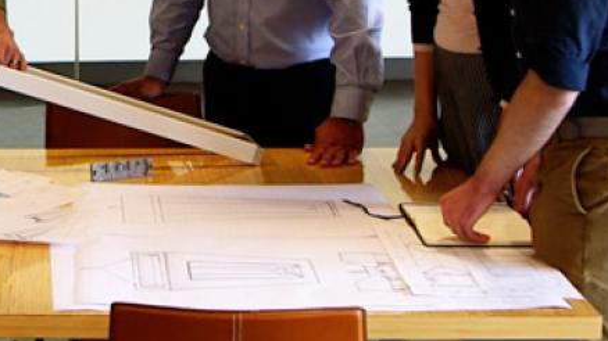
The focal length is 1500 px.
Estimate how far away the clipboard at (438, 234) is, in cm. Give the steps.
Opposite edges: (408, 224), (529, 224)
True size ≈ 21.1 cm
Apparent size = 529 − 408 = 121 px
Depth = focal length × true size / apparent size = 1500 × 21.1 / 121 = 261.6 cm
